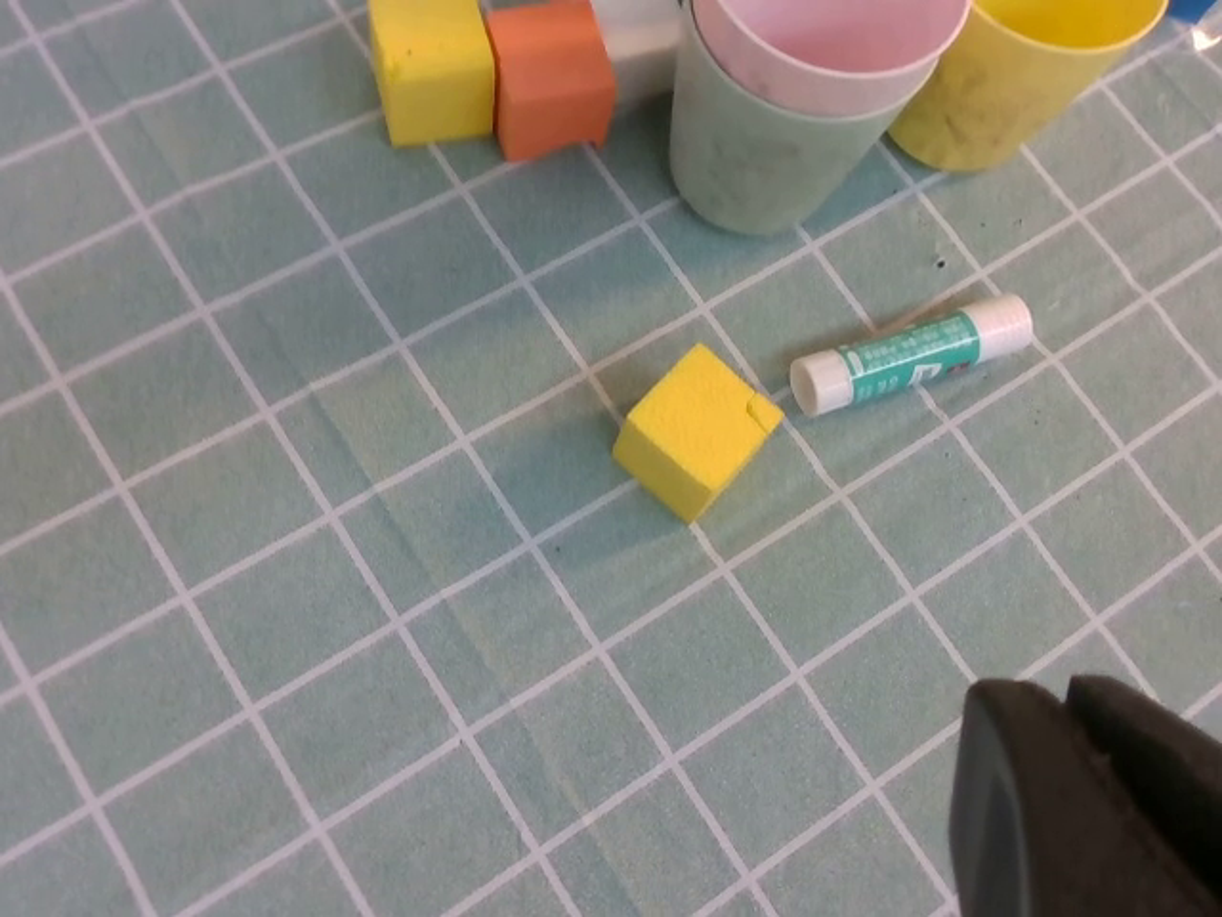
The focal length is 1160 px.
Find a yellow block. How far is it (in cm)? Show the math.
Position in the image: (701, 421)
Endpoints: (645, 487), (739, 379)
Span in pixels = √((739 − 645)² + (487 − 379)²) = 143 px
Actual span ≈ 4.6 cm
Distance = focal length × actual span ÷ span in pixels = 1160 × 4.6 ÷ 143 = 37.3 cm
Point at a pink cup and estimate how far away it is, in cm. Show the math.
Position in the image: (770, 58)
Endpoints: (715, 59), (938, 59)
Span in pixels = 938 − 715 = 223 px
Actual span ≈ 6.1 cm
Distance = focal length × actual span ÷ span in pixels = 1160 × 6.1 ÷ 223 = 31.7 cm
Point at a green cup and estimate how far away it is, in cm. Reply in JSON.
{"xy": [757, 167], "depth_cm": 36.4}
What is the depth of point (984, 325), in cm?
39.7
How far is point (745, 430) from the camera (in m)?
0.350
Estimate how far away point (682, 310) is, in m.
0.402
